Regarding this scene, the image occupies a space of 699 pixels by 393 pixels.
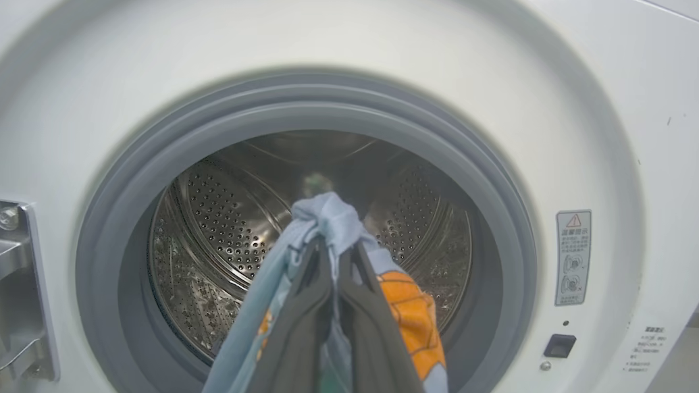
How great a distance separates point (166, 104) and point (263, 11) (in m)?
0.071

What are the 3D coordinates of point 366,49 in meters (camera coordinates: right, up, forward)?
(0.009, 0.079, 0.175)

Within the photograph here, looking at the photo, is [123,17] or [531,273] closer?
[123,17]

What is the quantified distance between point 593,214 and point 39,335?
0.388 m

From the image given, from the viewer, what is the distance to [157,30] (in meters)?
0.159

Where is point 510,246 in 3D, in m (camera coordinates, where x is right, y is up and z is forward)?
(0.110, -0.034, 0.228)

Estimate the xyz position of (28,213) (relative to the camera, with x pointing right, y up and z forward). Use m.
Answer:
(-0.187, -0.010, 0.183)

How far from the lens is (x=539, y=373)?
0.904ft

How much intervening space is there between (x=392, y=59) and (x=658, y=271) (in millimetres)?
241

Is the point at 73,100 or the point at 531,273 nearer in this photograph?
the point at 73,100

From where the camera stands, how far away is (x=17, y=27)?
0.468ft

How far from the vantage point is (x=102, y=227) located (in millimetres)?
193

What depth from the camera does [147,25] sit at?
0.519 ft

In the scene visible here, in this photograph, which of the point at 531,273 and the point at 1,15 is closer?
the point at 1,15

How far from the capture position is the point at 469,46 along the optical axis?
180 mm

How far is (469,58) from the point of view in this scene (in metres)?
0.182

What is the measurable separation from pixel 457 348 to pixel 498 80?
0.226m

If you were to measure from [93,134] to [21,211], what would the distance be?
0.219 feet

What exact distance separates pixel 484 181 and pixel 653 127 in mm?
106

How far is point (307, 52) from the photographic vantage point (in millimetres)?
172

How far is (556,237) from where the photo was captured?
23.3cm
